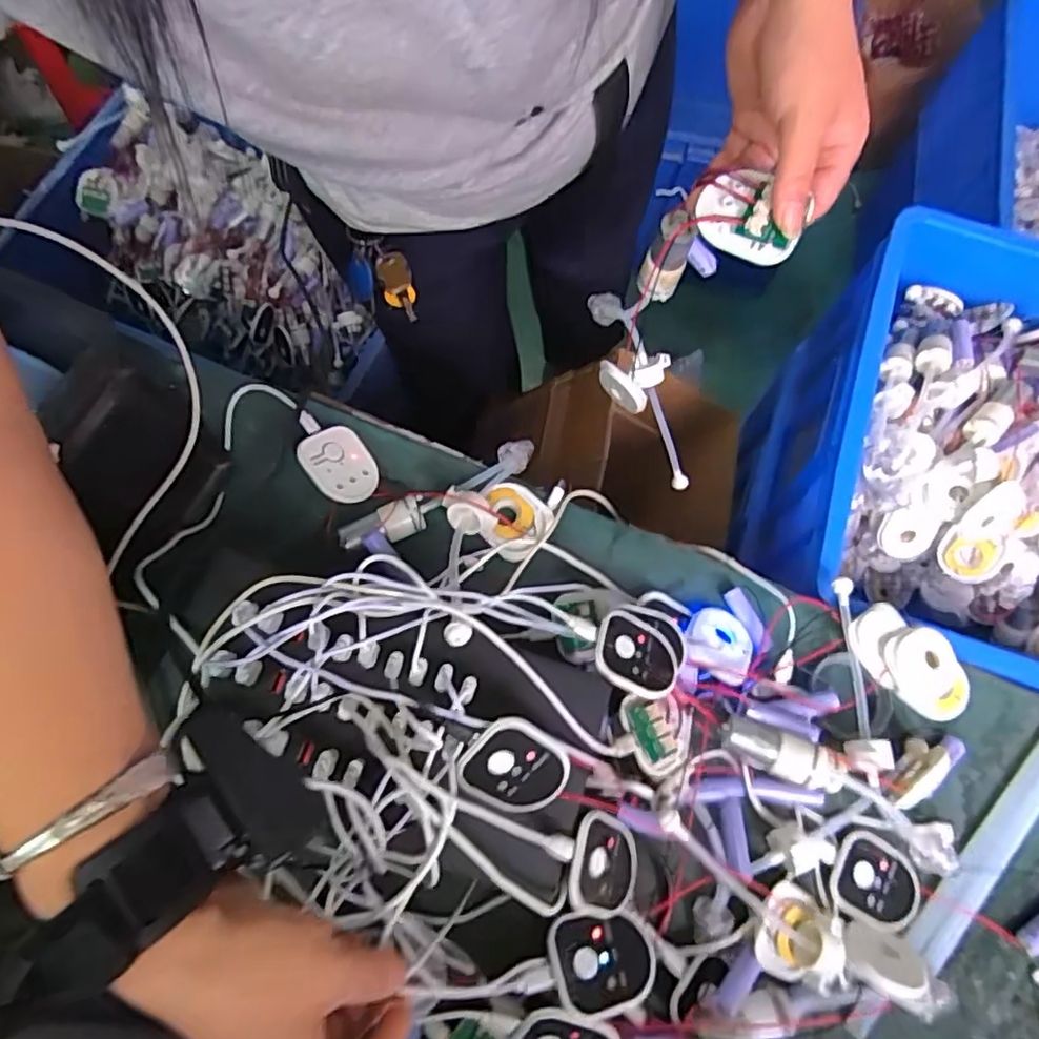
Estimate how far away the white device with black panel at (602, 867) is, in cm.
36.9
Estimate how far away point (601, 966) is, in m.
0.351
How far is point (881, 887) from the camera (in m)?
0.423
